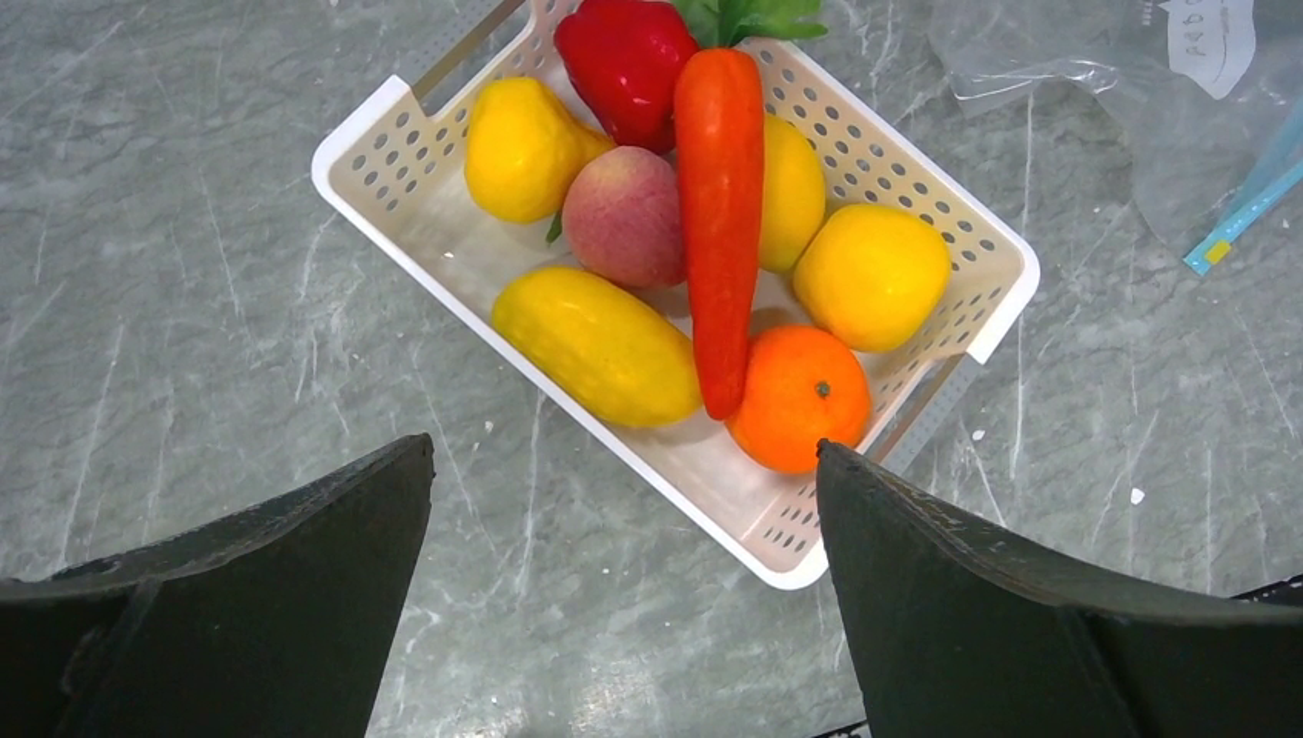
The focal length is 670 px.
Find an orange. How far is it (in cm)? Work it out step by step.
Location: (807, 400)
Endpoints: (780, 470), (827, 332)
Size in the image = sqrt((827 - 780)^2 + (470 - 332)^2) = 146 px
True size: about 7.3 cm
Depth = focal length * true size / size in the image = 670 * 7.3 / 146 = 33.5 cm
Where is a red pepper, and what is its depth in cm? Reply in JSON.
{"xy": [626, 45], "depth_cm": 33.2}
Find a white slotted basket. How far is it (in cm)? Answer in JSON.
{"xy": [386, 162], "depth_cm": 33.0}
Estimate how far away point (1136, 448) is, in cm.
40.5
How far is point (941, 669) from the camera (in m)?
0.086
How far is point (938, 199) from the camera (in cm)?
33.5
